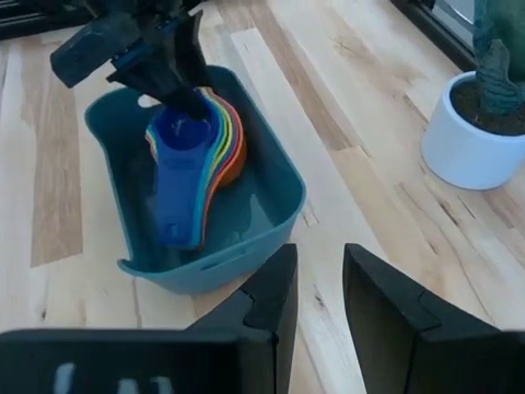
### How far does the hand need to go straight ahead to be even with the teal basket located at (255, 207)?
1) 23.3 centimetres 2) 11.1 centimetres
1

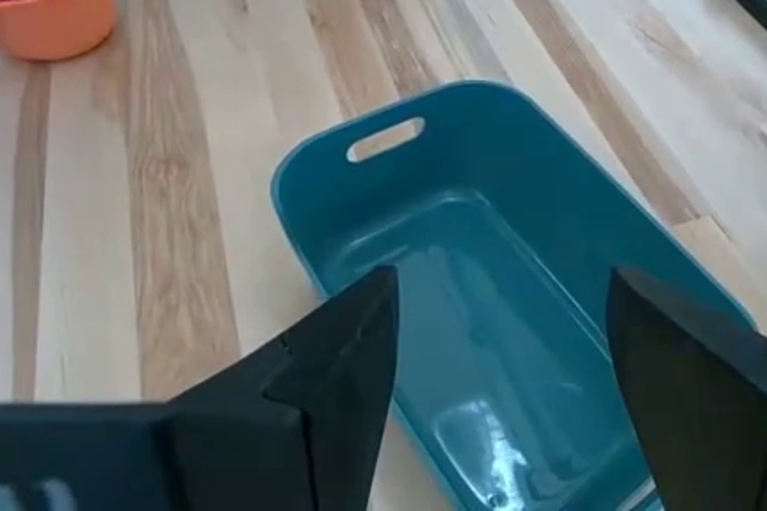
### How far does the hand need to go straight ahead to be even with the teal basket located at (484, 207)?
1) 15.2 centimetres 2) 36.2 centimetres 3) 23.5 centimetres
3

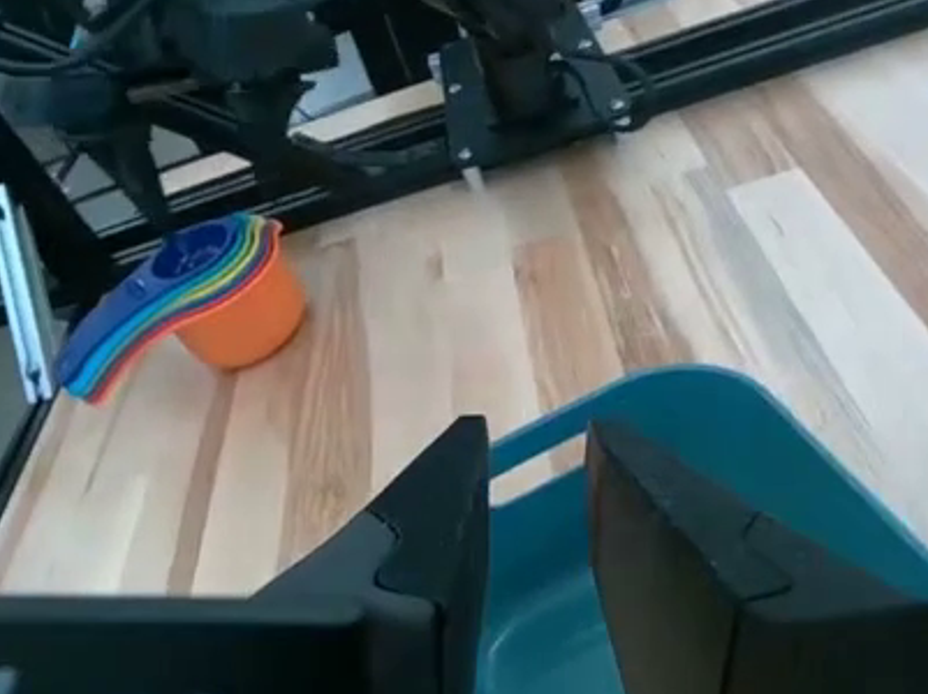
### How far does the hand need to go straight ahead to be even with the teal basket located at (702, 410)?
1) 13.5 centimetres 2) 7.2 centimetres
1

